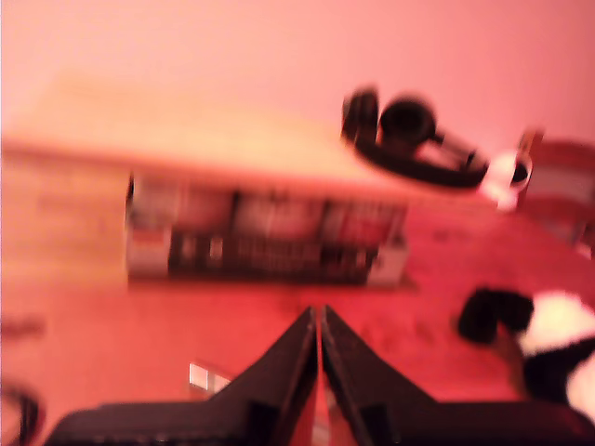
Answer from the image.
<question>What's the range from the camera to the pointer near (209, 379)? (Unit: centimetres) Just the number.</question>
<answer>32.4</answer>
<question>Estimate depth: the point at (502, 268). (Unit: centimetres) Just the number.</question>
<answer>64.7</answer>
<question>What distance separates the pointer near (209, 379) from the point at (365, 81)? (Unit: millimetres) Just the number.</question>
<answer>624</answer>
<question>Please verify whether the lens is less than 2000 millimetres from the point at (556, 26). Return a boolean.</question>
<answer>true</answer>
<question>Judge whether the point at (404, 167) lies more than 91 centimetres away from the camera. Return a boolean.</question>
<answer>false</answer>
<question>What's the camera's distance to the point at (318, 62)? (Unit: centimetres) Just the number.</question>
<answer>73.1</answer>
